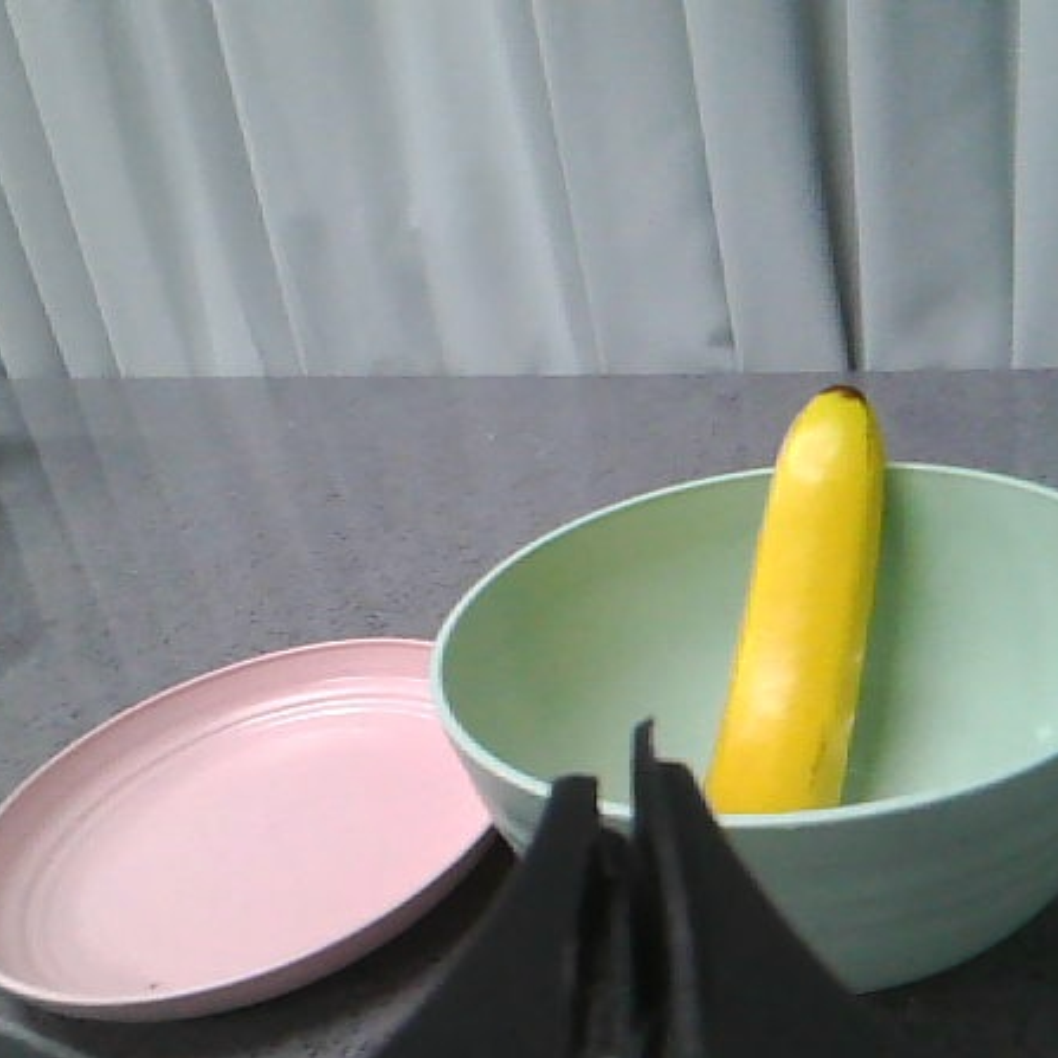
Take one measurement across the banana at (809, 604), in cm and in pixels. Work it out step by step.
True span ≈ 4.0 cm
Edge pixels: (748, 592), (871, 618)
Apparent span = √((871 − 748)² + (618 − 592)²) = 126 px
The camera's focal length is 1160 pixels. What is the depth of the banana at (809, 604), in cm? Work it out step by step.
Depth = focal length × true span / apparent span = 1160 × 4.0 / 126 = 36.8 cm
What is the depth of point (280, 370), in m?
1.096
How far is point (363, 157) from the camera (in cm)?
94.2
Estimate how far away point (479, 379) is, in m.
0.970
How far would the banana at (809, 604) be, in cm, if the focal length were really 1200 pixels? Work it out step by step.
Depth = focal length × true span / apparent span = 1200 × 4.0 / 126 = 38.1 cm
